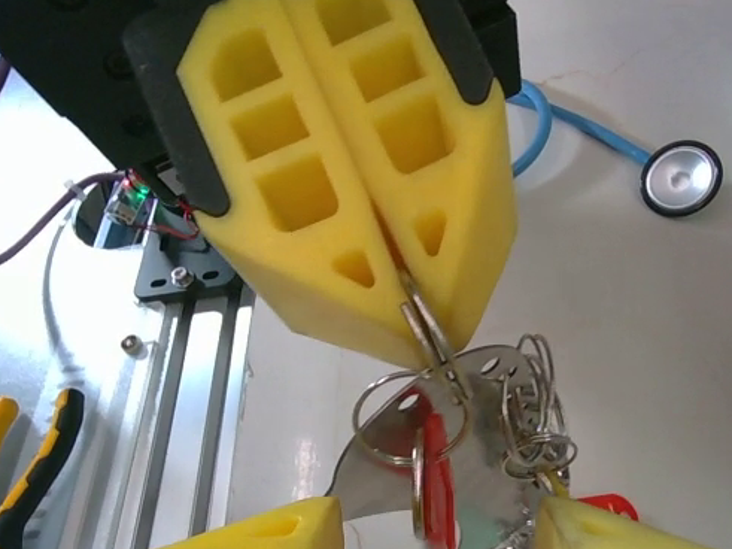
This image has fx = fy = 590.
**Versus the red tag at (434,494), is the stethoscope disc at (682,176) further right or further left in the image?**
Right

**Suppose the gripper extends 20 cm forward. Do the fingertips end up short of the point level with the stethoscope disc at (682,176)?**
Yes

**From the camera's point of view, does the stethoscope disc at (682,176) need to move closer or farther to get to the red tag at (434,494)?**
Closer

